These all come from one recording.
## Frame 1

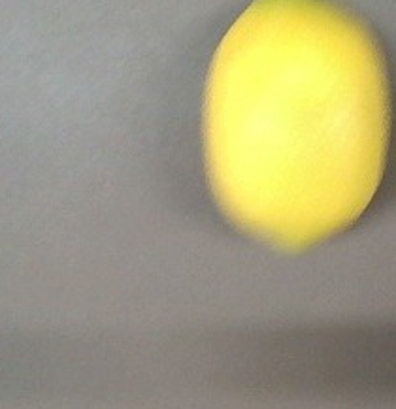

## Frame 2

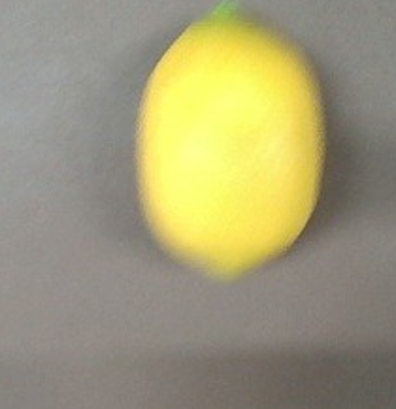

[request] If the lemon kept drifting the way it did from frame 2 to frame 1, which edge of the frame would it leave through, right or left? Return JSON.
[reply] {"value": "right"}
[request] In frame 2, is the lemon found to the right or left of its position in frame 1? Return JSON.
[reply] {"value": "left"}
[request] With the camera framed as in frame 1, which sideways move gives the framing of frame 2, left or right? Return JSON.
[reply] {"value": "right"}
